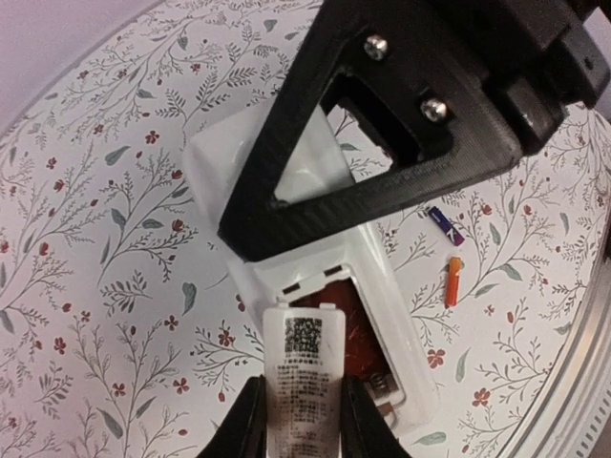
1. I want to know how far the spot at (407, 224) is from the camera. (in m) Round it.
0.29 m
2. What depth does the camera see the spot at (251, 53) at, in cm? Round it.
36 cm
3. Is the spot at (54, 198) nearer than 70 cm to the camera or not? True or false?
true
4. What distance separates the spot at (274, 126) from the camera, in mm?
81 mm
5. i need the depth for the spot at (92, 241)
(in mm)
277 mm
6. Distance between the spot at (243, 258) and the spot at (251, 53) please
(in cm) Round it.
35 cm
